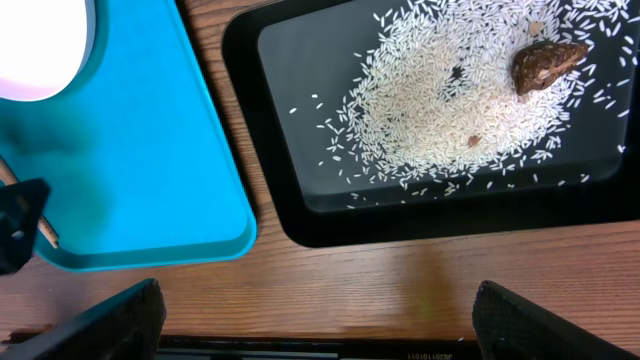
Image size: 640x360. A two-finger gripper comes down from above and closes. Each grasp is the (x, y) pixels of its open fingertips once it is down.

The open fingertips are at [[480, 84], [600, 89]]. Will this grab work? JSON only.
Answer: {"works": false, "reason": "slips"}

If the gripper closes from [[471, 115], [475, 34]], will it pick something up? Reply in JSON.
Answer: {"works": false, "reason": "misses"}

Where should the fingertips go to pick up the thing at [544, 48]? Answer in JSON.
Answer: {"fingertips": [[534, 108], [543, 23]]}

